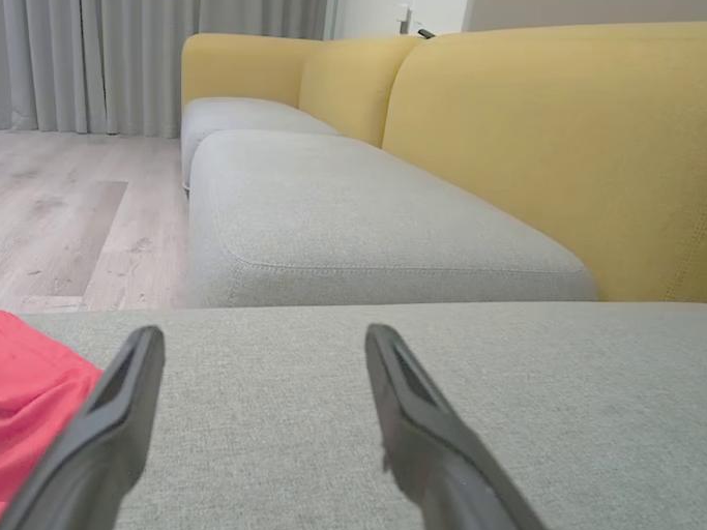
Q1. Along the viewing direction, how far away is the yellow backrest located at (645, 145)? Reply in plain English.
A1. It's 78 cm away.

Q2. Along the viewing direction, how far away is the point at (365, 173)? Reply in plain English.
A2. It's 104 cm away.

Q3. Along the viewing direction, how far away is the point at (476, 506)? Reply in plain English.
A3. It's 7 cm away.

Q4. Along the viewing direction, how far away is the point at (182, 360)? Reply in plain English.
A4. It's 32 cm away.

Q5. Along the viewing direction, how far away is the point at (516, 162)? Reply in plain English.
A5. It's 104 cm away.

Q6. Along the viewing direction, how far away is the point at (552, 187)? Reply in plain English.
A6. It's 94 cm away.

Q7. Camera distance of the point at (80, 203)? Reply in plain English.
A7. 177 cm or so.

Q8. i need the depth for the point at (493, 270)
Reply in plain English.
A8. Its depth is about 71 cm.

